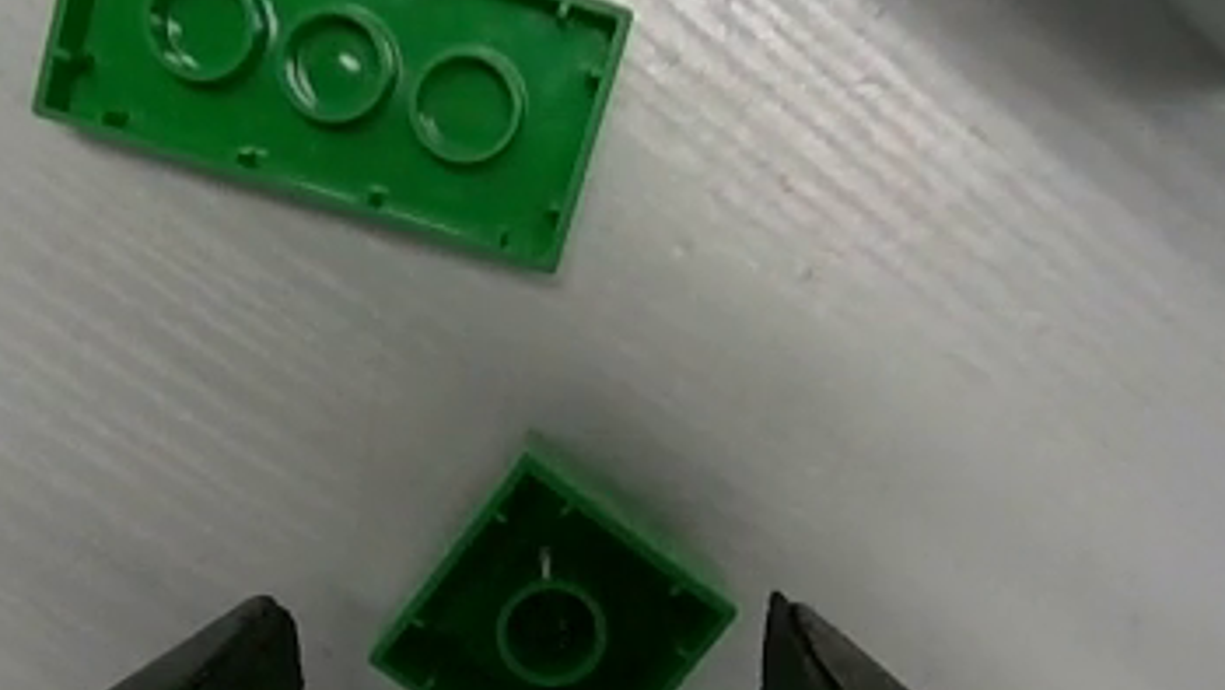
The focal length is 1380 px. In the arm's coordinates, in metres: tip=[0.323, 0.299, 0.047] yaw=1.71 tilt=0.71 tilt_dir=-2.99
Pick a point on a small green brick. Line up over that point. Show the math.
Small green brick: pixel (558, 621)
Where the gripper would land: (533, 599)
Error right in the image ~ 0.003 m
Error up in the image ~ -0.003 m
Image right, in the arm's axes = (cos(yaw), sin(yaw)) = (cos(1.71), sin(1.71)) = (-0.139, 0.990)
Image up, in the arm's axes = (-sin(yaw), cos(yaw)) = (-0.990, -0.139)
Move = error right * image right + error up * image up = 0.003 * (-0.139, 0.990) + (-0.003) * (-0.990, -0.139) = (0.003, 0.003) m
Goal = tip + move = (0.323, 0.299) + (0.003, 0.003) = (0.326, 0.302) m
Length of the move = sqrt(0.003**2 + 0.003**2) = 0.004 m
Lined up before moving (within 0.02 m)? 0.004 < 0.02, so yes
